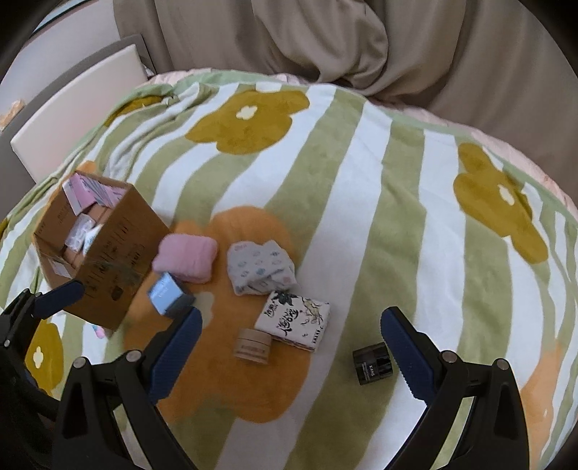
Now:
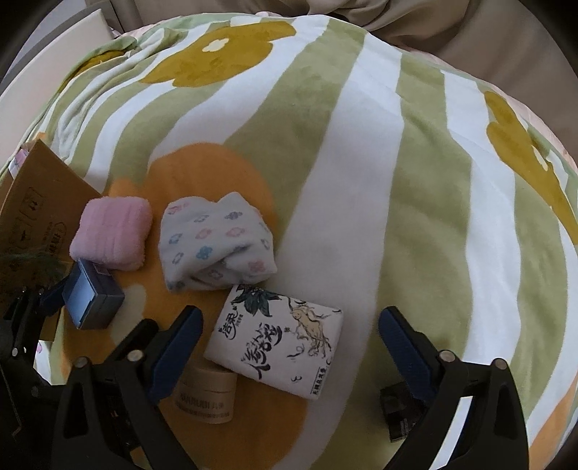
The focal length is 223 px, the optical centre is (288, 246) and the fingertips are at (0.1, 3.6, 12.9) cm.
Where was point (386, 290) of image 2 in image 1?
[358, 295]
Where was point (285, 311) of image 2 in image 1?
[300, 303]
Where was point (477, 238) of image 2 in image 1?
[427, 266]
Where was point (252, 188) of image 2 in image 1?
[281, 237]
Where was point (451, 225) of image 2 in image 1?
[407, 258]
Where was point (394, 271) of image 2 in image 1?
[365, 285]
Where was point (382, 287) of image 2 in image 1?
[355, 294]
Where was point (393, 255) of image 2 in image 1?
[365, 276]
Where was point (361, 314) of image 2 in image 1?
[342, 308]
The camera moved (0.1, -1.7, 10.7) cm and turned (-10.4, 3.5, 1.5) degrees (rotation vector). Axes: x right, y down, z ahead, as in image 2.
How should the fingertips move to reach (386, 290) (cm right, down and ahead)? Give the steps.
Match in image 1: (358, 295)
Lens distortion: too large to triangulate
Depth by eye ≈ 12.2 cm
Right of the camera ≈ 5.8 cm
Down from the camera ≈ 2.6 cm
Offset = (right, down, depth) - fingertips = (5.8, 2.6, 12.2) - (0.1, 3.6, 12.9) = (5.7, -1.0, -0.7) cm
Would the fingertips close on that exact spot? no
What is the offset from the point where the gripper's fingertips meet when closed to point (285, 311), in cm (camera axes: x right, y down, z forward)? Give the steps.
Match in image 1: (300, 303)
Lens distortion: small
With the camera's turn undone = (300, 303) rotated by (10.4, -3.5, -1.5) degrees = (287, 261)
Shift in y = 261 - 311 = -50 px
Pixels from centre = 261 - 246 = 15 px
Depth = (focal length · move down - pixels from centre · move ahead) / shift = (223 · (-1.7) - 15 · 10.7) / (-50) = (-379.1 - 160.5) / (-50) = -539.6 / (-50) = 10.8 cm
Right of the camera = (x - centre x) · depth / focal length = (285 - 288) · 10.8 / 223 = -0.1 cm
Down from the camera = (y - centre y) · depth / focal length = (311 - 246) · 10.8 / 223 = 3.1 cm
Offset = (right, down, depth) - fingertips = (-0.1, 3.1, 10.8) - (0.1, 3.6, 12.9) = (-0.2, -0.5, -2.1) cm
Would the fingertips close on that exact spot? yes
